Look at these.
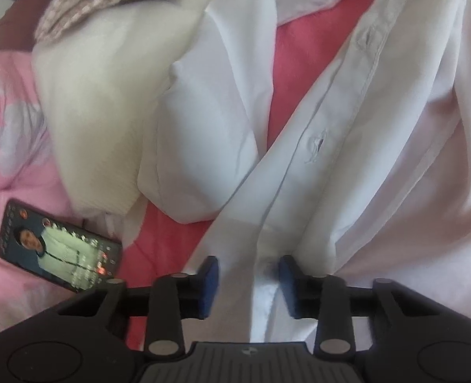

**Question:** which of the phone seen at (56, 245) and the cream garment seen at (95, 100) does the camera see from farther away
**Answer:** My answer is the phone.

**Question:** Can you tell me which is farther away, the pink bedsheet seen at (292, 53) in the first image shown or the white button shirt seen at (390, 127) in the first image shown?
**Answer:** Looks like the pink bedsheet.

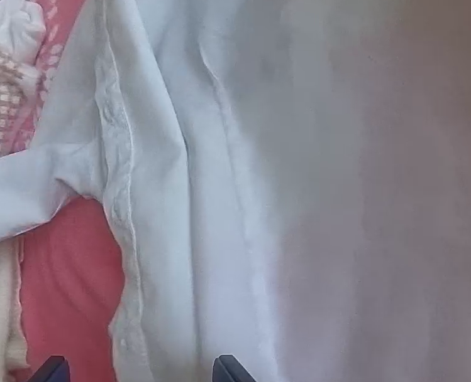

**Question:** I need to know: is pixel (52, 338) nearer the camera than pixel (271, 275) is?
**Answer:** Nope

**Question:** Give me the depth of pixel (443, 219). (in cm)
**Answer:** Around 13.3 cm.

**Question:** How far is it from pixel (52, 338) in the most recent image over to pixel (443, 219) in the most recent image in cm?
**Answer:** My estimate is 27.8 cm.

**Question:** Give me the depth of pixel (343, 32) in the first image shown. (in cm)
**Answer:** Its depth is about 16.0 cm.

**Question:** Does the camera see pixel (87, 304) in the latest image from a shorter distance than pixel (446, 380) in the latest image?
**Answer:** Nope

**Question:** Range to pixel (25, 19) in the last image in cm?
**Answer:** Around 40.1 cm.

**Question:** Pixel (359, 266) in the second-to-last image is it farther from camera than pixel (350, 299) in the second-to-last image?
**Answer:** Yep

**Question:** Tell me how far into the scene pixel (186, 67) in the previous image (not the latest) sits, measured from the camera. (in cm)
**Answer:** It's about 12.2 cm away.

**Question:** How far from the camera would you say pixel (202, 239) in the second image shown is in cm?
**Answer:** 19.6 cm.

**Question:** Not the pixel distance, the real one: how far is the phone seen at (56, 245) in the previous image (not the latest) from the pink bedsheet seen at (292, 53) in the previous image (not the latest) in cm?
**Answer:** Best guess: 29.0 cm.

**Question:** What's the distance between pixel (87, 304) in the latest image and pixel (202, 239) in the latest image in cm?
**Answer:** Close to 11.7 cm.

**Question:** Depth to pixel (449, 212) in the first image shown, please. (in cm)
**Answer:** Depth: 10.7 cm.

